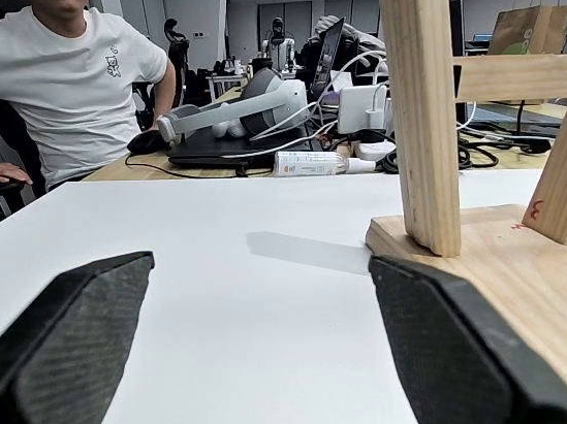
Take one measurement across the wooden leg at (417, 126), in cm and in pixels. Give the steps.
True size: about 3.7 cm
Edges: (395, 128), (454, 124)
Size in the image = sqrt((454 - 395)^2 + (128 - 124)^2) = 59 px
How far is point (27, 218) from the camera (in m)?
0.372
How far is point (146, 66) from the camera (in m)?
0.973
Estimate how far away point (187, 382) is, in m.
0.163
